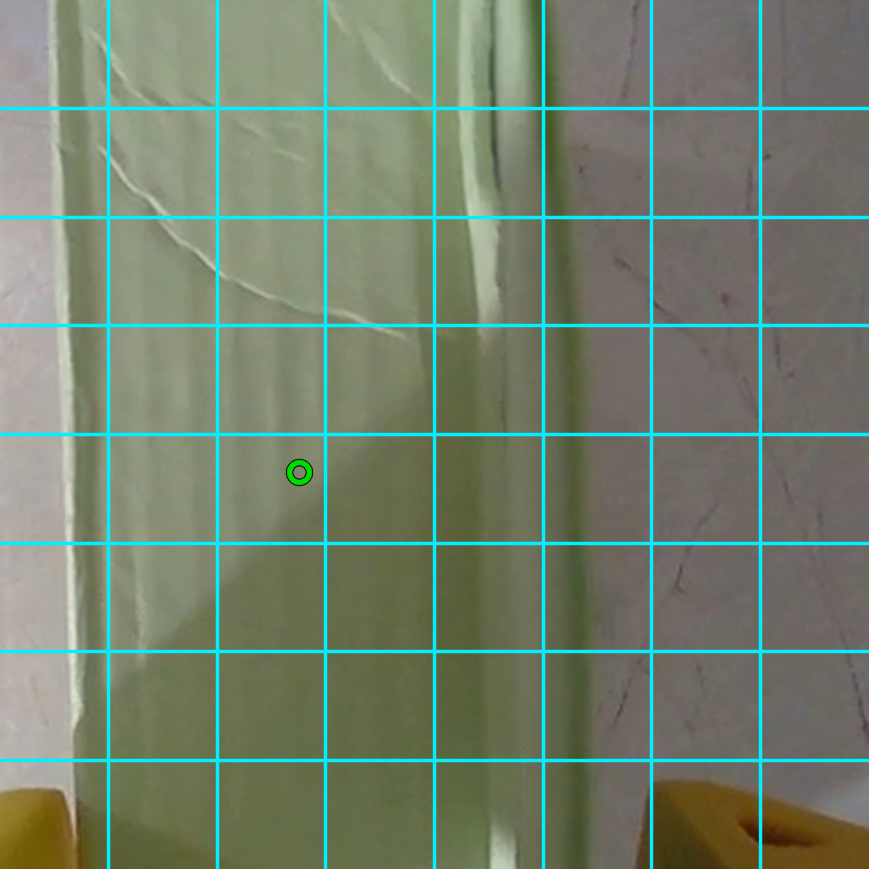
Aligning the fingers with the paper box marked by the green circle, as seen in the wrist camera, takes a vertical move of 33 mm up.
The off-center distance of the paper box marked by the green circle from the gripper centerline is 5 mm left.
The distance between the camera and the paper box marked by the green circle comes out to 85 mm.
